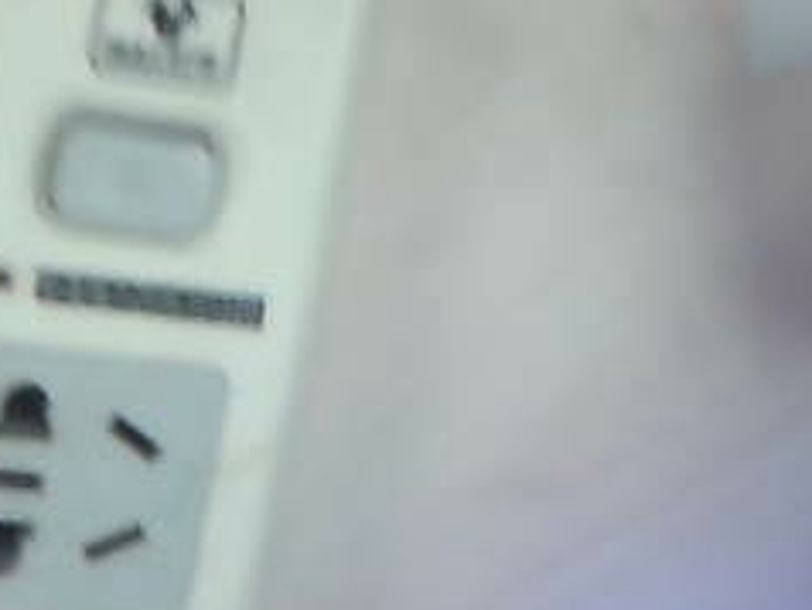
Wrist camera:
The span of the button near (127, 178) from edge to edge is 1.4 centimetres.
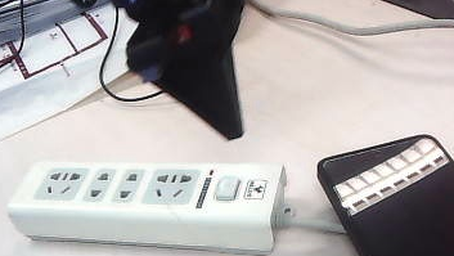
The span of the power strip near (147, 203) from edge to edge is 5.9 centimetres.
